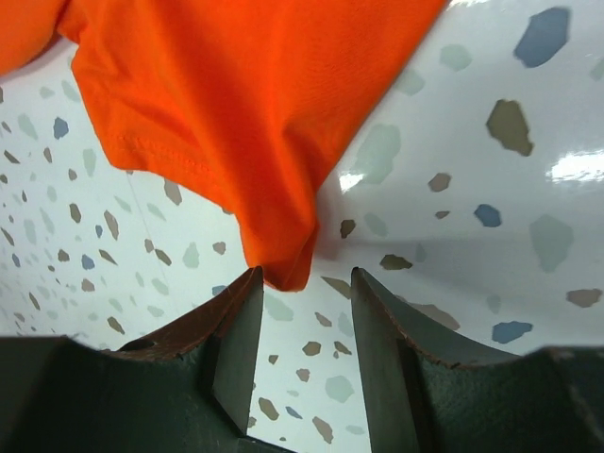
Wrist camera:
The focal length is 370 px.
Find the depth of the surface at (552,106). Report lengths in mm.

Roughly 110 mm.

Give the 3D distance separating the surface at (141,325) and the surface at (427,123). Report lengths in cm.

That's roughly 25.1 cm.

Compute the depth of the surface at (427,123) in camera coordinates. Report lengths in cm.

Roughly 12.9 cm.

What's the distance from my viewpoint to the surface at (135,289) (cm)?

Estimated at 26.3 cm.

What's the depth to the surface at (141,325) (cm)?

Around 28.0 cm.

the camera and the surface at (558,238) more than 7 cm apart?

Yes

